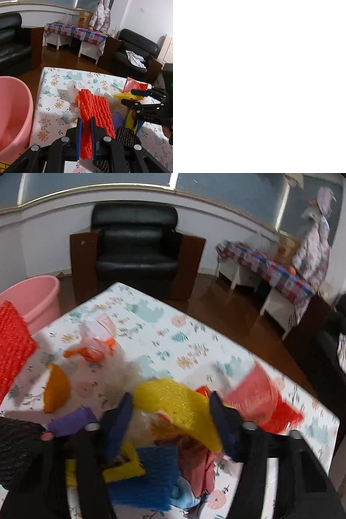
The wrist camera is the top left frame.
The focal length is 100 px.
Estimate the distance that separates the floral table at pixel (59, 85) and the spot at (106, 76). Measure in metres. 0.191 metres
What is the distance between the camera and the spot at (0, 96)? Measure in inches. 8.4 inches
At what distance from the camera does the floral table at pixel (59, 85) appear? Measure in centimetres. 29.1 centimetres
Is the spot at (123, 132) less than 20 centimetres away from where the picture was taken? Yes
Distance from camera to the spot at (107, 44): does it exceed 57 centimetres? Yes
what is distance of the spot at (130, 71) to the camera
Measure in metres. 1.300 metres
